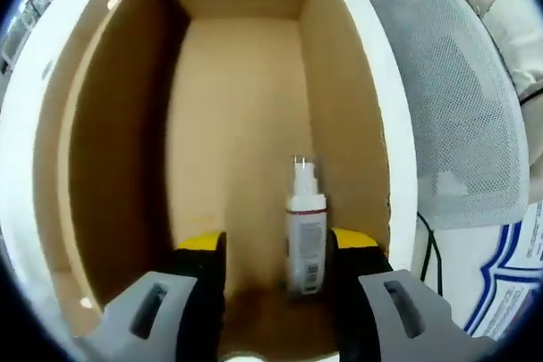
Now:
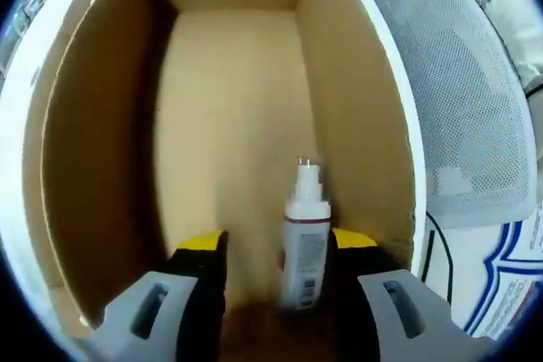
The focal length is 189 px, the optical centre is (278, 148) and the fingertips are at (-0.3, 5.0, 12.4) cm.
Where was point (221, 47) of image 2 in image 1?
[230, 54]
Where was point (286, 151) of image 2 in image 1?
[287, 151]
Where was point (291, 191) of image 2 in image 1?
[290, 186]
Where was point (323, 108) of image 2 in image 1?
[319, 112]
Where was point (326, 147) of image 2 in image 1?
[321, 147]
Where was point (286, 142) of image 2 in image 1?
[287, 143]
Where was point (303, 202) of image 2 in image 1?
[301, 195]
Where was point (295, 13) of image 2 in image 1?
[298, 23]
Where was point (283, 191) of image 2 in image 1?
[283, 187]
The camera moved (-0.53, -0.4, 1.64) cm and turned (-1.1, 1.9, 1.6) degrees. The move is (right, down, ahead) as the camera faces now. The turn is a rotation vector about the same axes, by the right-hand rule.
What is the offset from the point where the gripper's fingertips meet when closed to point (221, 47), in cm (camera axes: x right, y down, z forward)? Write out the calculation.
Same point in image 1: (230, 54)
Lens distortion: too large to triangulate
Depth by eye: about 14.1 cm
Right of the camera: about -4.9 cm
Down from the camera: about -8.7 cm
From the fingertips = (right, down, depth) - fingertips = (-4.9, -8.7, 14.1) - (-0.3, 5.0, 12.4) = (-4.6, -13.7, 1.7) cm
Between the fingers? no
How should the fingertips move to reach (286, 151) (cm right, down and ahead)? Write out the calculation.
Same point in image 1: (287, 151)
Lens distortion: small
With the camera's turn undone = (287, 151) rotated by (1.1, -1.9, -1.6) degrees = (281, 147)
Disparity in x = 281 - 286 = -5 px, too small to triangulate
Depth by eye: about 13.9 cm
Right of the camera = (x - centre x) * depth / focal length = (286 - 278) * 13.9 / 189 = 0.6 cm
Down from the camera = (y - centre y) * depth / focal length = (151 - 148) * 13.9 / 189 = 0.2 cm
From the fingertips = (right, down, depth) - fingertips = (0.6, 0.2, 13.9) - (-0.3, 5.0, 12.4) = (0.9, -4.8, 1.5) cm
Between the fingers? no
